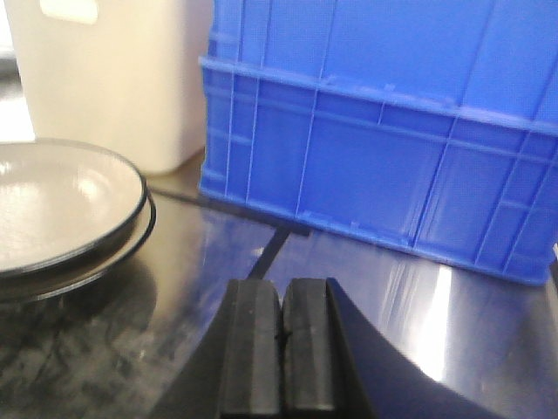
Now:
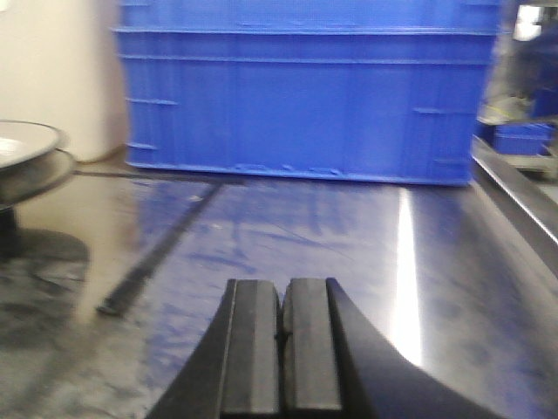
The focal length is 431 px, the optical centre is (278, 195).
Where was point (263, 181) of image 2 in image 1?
[326, 236]
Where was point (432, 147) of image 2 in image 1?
[512, 240]
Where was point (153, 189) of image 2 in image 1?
[218, 231]
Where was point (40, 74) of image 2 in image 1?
[127, 90]
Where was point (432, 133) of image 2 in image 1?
[515, 226]
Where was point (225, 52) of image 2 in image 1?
[310, 105]
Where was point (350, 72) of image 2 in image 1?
[438, 150]
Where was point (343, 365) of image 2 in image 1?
on the gripper
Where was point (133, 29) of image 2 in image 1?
[222, 66]
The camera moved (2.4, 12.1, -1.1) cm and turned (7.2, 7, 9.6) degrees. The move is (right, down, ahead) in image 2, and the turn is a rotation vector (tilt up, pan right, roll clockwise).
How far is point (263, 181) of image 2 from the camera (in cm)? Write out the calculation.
In image 1: (326, 236)
Lens distortion: small
Without the rotation = (326, 236) rotated by (-7.2, -7, -9.6) degrees = (285, 287)
Shift in y = 287 - 181 = 106 px
Pixels from centre = 287 - 195 = 92 px
Depth = (focal length · move down - pixels from centre · move ahead) / shift = (431 · 12.1 - 92 · (-1.1)) / 106 = (5215.1 - (-101.2)) / 106 = 5316.3 / 106 = 50.2 cm
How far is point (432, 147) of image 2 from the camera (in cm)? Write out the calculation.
In image 1: (512, 240)
Lens distortion: small
Without the rotation = (512, 240) rotated by (-7.2, -7, -9.6) degrees = (459, 257)
Shift in y = 257 - 147 = 110 px
Pixels from centre = 257 - 195 = 62 px
Depth = (focal length · move down - pixels from centre · move ahead) / shift = (431 · 12.1 - 62 · (-1.1)) / 110 = (5215.1 - (-68.2)) / 110 = 5283.3 / 110 = 48.0 cm
